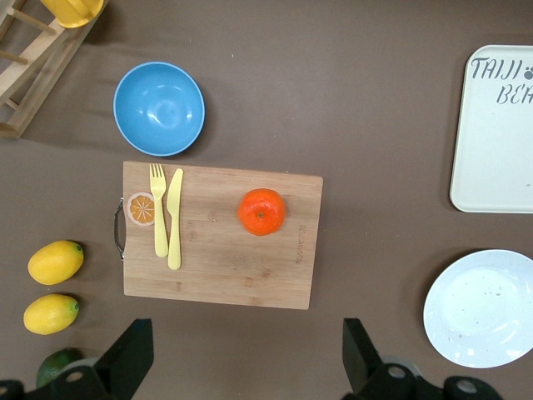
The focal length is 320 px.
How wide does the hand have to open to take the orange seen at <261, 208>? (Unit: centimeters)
7
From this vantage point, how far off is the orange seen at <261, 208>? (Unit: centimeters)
48
